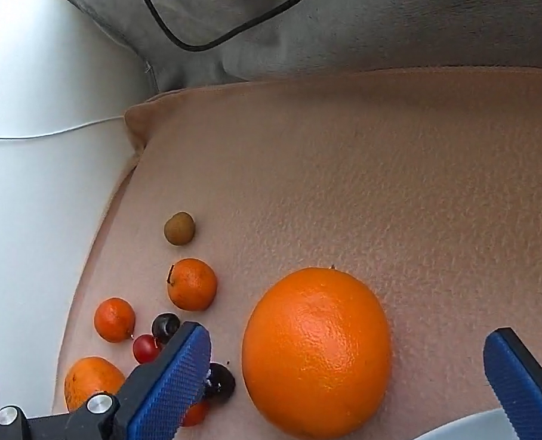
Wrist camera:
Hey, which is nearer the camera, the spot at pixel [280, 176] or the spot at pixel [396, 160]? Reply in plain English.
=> The spot at pixel [396, 160] sits closer.
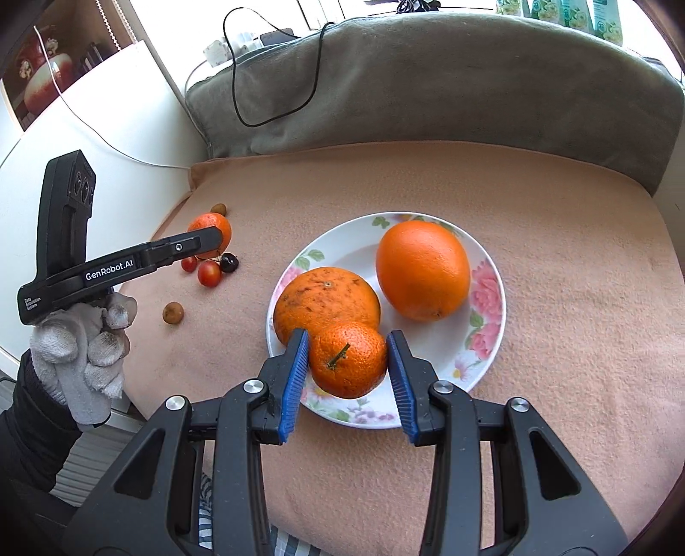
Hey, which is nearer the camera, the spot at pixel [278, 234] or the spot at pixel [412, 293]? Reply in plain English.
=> The spot at pixel [412, 293] sits closer.
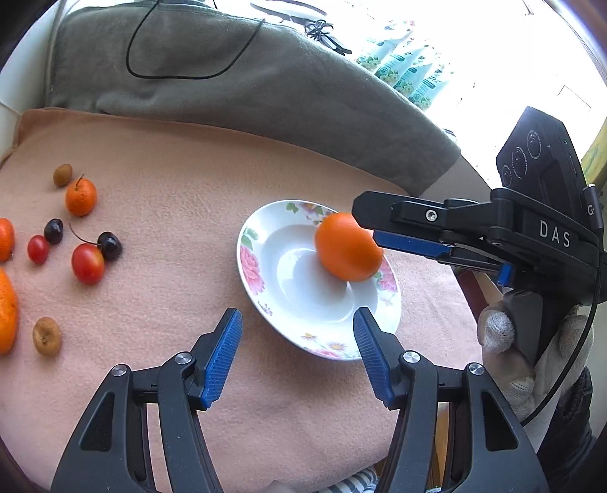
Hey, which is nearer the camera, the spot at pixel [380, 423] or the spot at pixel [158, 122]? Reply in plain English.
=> The spot at pixel [380, 423] sits closer.
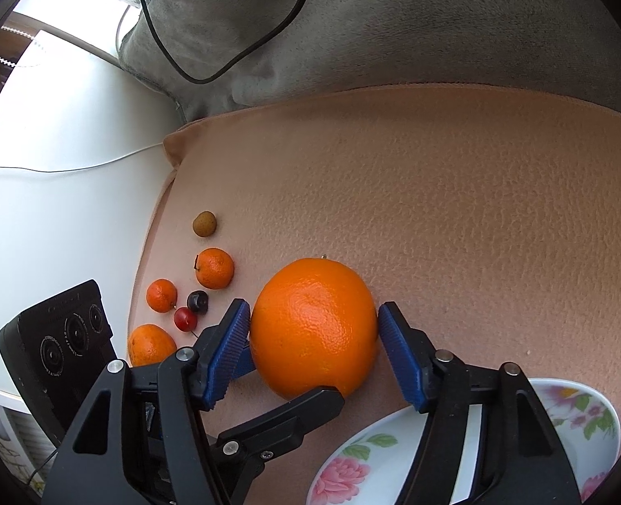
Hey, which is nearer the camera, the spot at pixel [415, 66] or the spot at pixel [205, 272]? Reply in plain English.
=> The spot at pixel [415, 66] sits closer.
